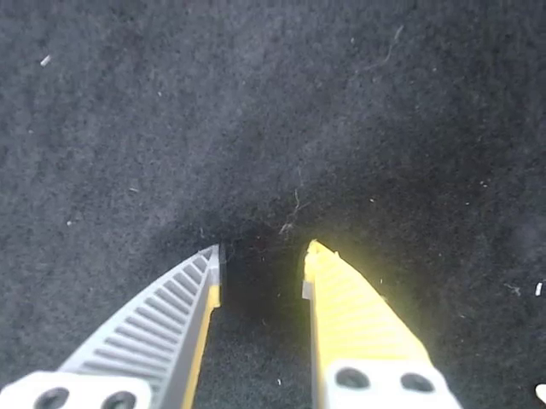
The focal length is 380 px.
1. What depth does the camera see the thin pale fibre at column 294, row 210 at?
About 97 mm
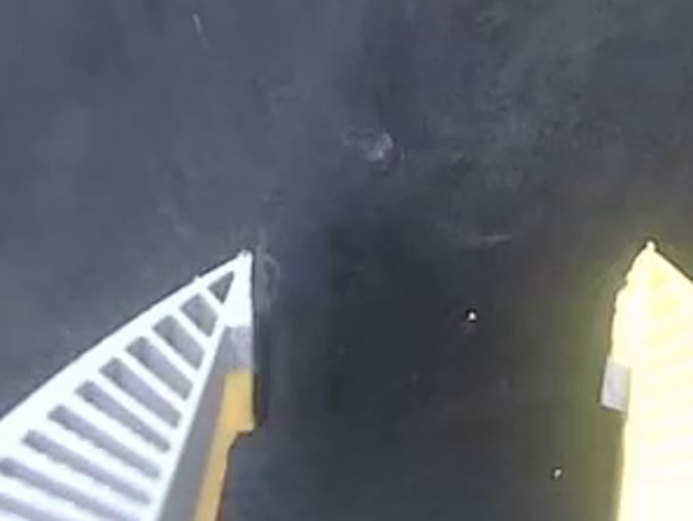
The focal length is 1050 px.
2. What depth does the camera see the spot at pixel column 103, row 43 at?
About 116 mm
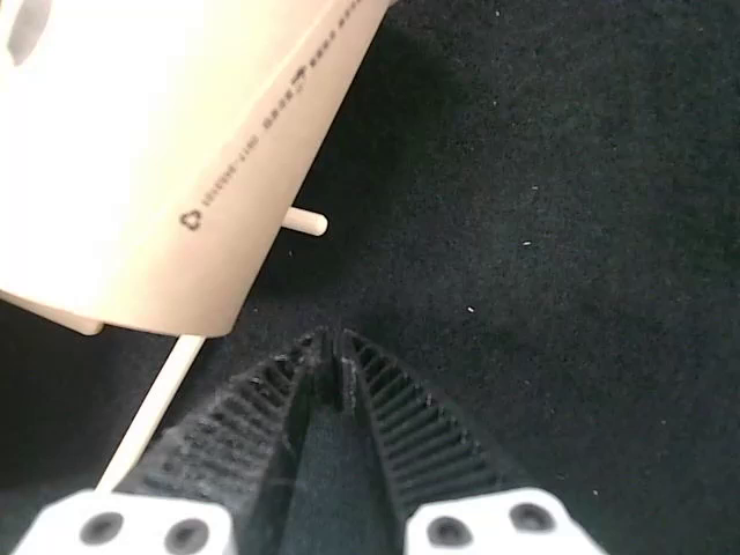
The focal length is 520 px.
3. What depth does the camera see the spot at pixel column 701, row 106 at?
About 145 mm
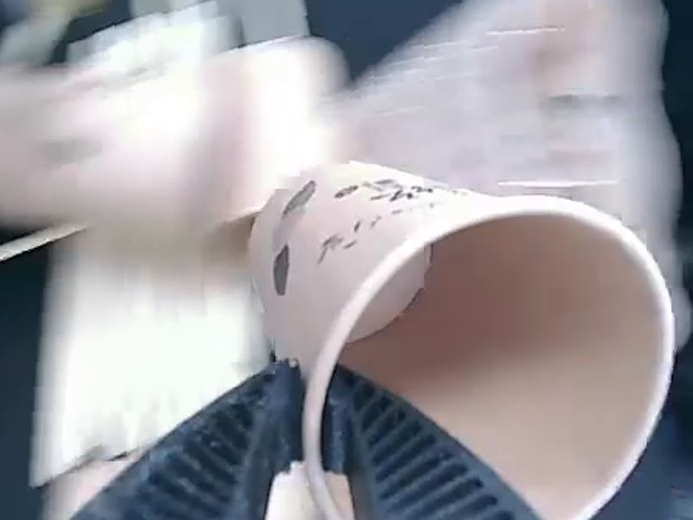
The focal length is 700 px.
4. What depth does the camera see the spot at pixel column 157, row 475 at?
About 99 mm
